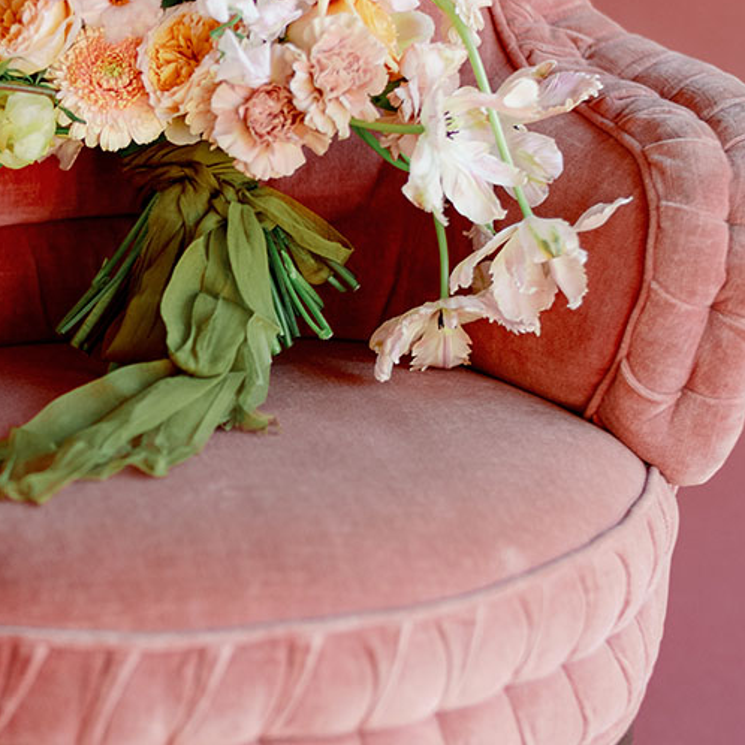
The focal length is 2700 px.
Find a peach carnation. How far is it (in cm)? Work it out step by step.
Position in the image: (265, 123)
Endpoints: (238, 81), (286, 177)
Size in pixels = √((286 − 238)² + (177 − 81)²) = 107 px
True size ≈ 5.7 cm
Distance from the camera = focal length × true size / size in pixels = 2700 × 5.7 / 107 = 143.8 cm
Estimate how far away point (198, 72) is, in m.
1.437
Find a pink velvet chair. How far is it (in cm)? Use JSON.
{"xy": [129, 596], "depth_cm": 129.7}
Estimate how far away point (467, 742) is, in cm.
133.5
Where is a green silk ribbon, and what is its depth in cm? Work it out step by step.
Position in the image: (172, 328)
Endpoints: (23, 500), (287, 198)
Size in pixels = √((287 − 23)² + (500 − 198)²) = 401 px
True size ≈ 22.4 cm
Distance from the camera = focal length × true size / size in pixels = 2700 × 22.4 / 401 = 150.8 cm
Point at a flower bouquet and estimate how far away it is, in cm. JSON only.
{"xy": [193, 100], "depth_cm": 144.6}
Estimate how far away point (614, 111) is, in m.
1.539
